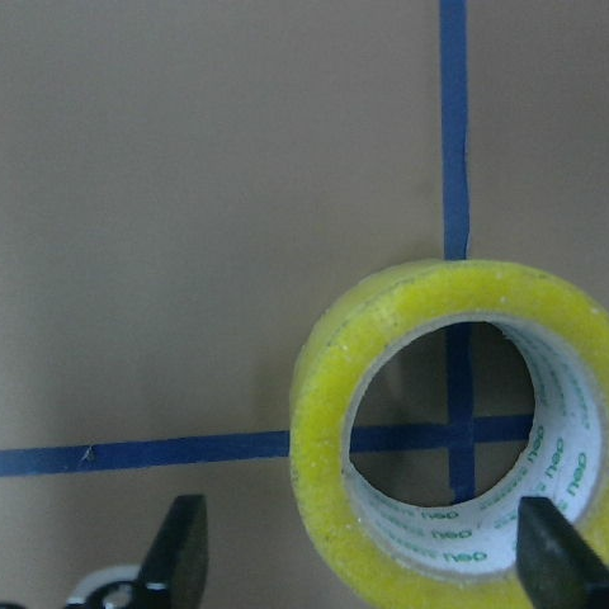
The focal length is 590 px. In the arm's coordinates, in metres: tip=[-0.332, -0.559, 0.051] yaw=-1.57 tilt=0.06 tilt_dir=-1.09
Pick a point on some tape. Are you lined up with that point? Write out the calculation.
Tape: at (404, 555)
Where the gripper would land: (354, 503)
Offset right in the image ≈ 0.015 m
Offset up in the image ≈ -0.019 m
Image right, in the arm's axes = (cos(yaw), sin(yaw)) = (cos(-1.57), sin(-1.57)) = (0.001, -1.000)
Image up, in the arm's axes = (-sin(yaw), cos(yaw)) = (1.000, 0.001)
Move = offset right × image right + offset up × image up = 0.015 × (0.001, -1.000) + (-0.019) × (1.000, 0.001) = (-0.019, -0.015) m
New position = tip + move = (-0.332, -0.559) + (-0.019, -0.015) = (-0.351, -0.574) m
Distance to move = √((-0.019)² + (-0.015)²) = 0.024 m
Lined up (within 0.02 m)? 0.024 ≥ 0.02, so no
